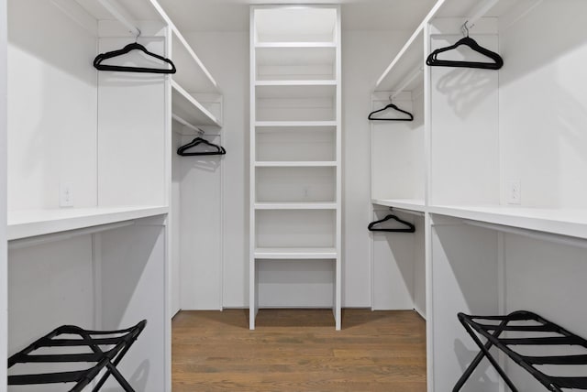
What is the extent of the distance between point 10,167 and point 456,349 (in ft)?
6.43

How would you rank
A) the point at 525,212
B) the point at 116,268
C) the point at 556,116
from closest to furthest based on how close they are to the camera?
the point at 525,212
the point at 556,116
the point at 116,268

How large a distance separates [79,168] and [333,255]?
1.63 metres

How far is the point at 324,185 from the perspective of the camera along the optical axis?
290 cm

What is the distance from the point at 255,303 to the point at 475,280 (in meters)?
1.67

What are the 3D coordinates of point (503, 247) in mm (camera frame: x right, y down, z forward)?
(988, 243, 1579)

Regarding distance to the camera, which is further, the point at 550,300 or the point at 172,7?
the point at 172,7

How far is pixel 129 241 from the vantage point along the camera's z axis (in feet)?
5.17

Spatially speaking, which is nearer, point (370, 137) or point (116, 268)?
point (116, 268)

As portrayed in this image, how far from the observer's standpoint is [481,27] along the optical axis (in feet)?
5.33

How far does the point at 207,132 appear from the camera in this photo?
9.48 feet

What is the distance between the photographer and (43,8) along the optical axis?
128 cm

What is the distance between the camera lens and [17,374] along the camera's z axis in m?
1.17

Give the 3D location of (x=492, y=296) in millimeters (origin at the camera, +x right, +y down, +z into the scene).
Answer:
(956, 481, 1612)

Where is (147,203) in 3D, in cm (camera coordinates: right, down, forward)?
(-69, 4, 159)

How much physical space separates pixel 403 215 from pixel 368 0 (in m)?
1.69

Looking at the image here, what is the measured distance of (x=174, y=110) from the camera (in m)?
2.41

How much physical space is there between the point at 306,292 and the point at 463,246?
1.58 meters

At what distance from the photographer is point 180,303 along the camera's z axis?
2.88 meters

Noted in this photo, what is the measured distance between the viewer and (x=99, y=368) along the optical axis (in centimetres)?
105

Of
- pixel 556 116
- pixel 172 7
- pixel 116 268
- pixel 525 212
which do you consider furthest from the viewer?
pixel 172 7

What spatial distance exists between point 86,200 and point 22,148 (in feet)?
1.23

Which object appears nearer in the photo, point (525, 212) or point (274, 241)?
point (525, 212)
